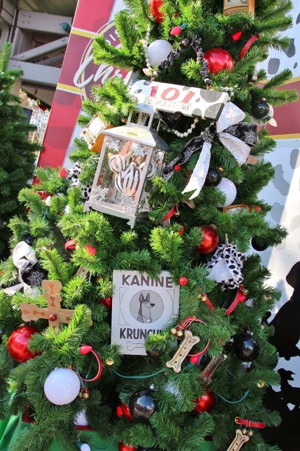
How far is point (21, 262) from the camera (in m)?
1.221
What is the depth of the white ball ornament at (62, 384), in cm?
88.2
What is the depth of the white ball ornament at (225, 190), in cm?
116.0
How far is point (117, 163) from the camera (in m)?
1.077
